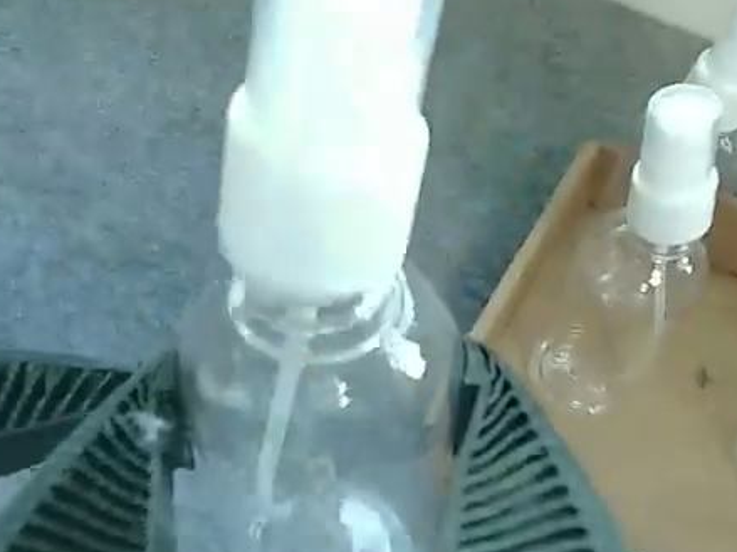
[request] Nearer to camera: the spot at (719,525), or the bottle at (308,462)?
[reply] bottle at (308,462)
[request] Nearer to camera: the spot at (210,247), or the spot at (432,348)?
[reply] spot at (432,348)
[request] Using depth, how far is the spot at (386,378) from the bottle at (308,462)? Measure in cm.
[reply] 1.7
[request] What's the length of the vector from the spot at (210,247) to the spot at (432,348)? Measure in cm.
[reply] 24.6
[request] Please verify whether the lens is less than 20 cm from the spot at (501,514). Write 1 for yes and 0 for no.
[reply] 1
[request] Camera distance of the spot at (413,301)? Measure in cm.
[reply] 11.0
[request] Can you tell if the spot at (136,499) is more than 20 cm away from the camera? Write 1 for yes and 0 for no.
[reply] 0
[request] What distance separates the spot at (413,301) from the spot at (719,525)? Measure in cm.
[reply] 22.3
